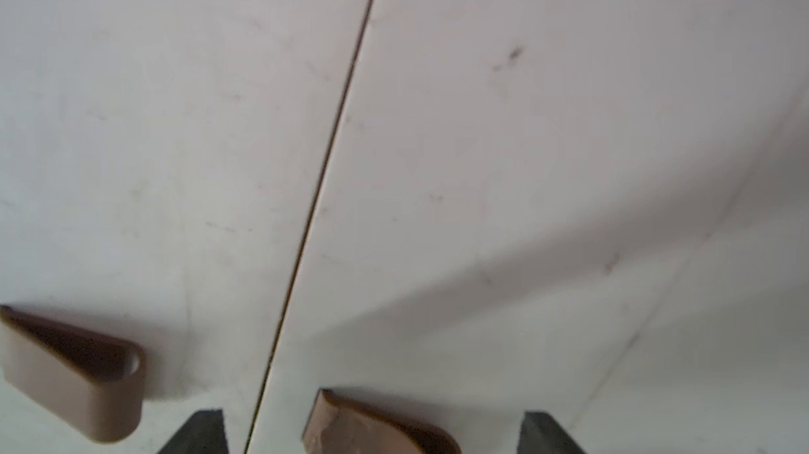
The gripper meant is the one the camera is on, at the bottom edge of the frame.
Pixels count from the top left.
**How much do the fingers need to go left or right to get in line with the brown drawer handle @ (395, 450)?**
right 0.2 inches

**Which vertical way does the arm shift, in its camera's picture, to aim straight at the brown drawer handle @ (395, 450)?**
down

